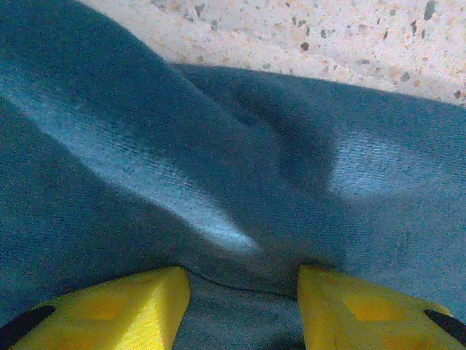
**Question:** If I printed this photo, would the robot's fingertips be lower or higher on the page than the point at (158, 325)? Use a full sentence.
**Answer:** The robot's fingertips are higher in the photo.

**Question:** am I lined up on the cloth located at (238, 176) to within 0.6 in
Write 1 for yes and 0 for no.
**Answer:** 0

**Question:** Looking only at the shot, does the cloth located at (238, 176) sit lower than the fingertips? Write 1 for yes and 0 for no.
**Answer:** 0.

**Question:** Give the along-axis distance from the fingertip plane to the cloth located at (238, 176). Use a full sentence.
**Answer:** Along the gripper's pointing direction, the cloth located at (238, 176) lies ahead of the fingertips by 6 mm.

